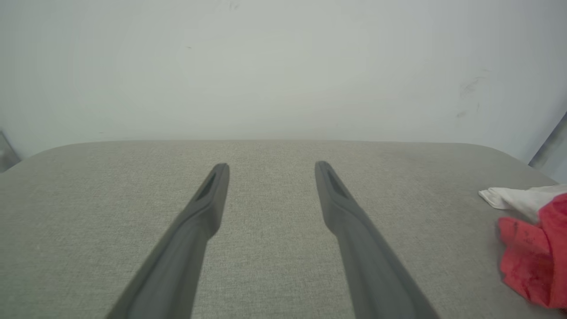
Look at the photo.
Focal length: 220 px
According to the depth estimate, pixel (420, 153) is 469 mm from the camera.
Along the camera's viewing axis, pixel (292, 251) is 238 mm out.
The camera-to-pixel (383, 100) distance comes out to 661 mm.
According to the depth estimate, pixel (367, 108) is 668 mm from the camera.
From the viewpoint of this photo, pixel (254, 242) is 243 mm away.
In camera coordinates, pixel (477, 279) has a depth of 225 mm.
